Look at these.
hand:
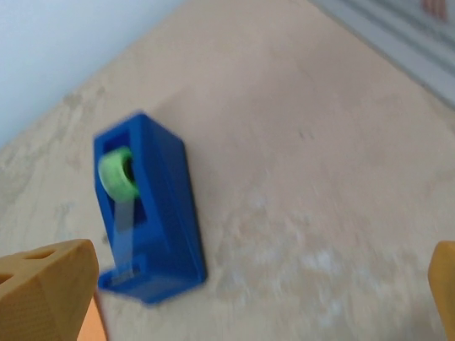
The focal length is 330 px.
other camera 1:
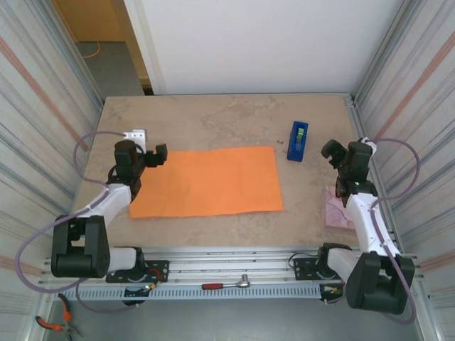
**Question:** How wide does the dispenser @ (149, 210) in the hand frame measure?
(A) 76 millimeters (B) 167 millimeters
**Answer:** (A)

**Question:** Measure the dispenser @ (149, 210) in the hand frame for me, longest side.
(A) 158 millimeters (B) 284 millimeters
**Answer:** (A)

